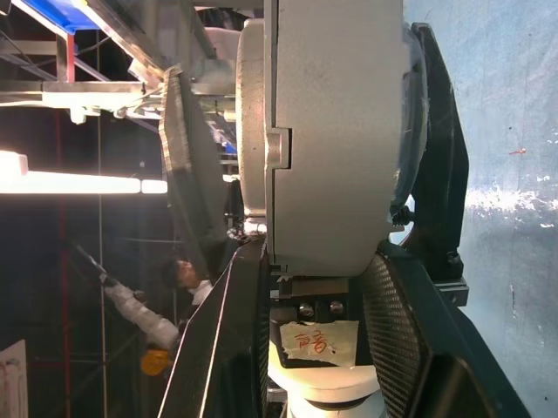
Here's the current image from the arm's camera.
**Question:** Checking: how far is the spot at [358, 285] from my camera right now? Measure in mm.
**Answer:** 96 mm

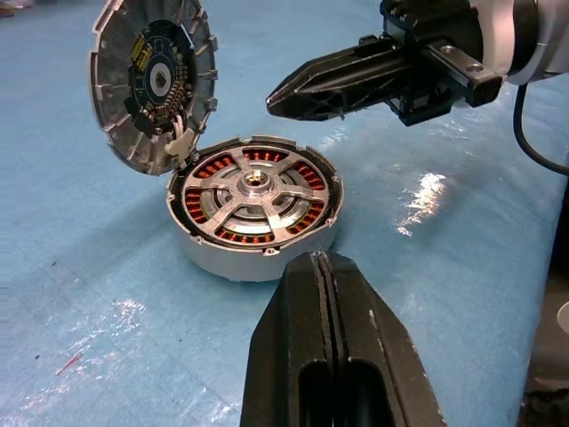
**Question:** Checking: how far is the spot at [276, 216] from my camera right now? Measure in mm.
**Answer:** 194 mm

